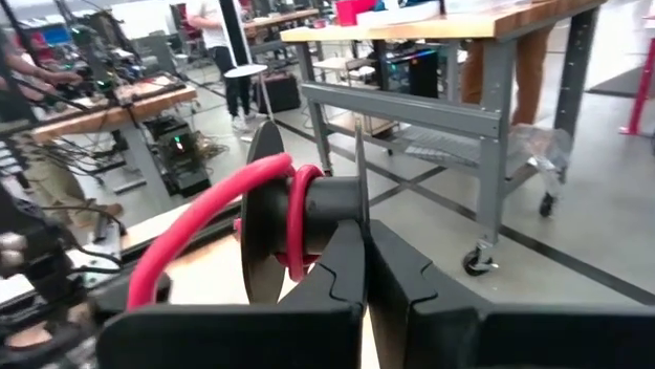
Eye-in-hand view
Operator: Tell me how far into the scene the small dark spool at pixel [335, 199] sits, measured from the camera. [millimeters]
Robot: I'd say 117 millimeters.
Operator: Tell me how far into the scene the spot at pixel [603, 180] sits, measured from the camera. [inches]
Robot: About 72.4 inches from the camera.
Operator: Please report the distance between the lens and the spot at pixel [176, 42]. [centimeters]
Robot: Around 507.1 centimeters.
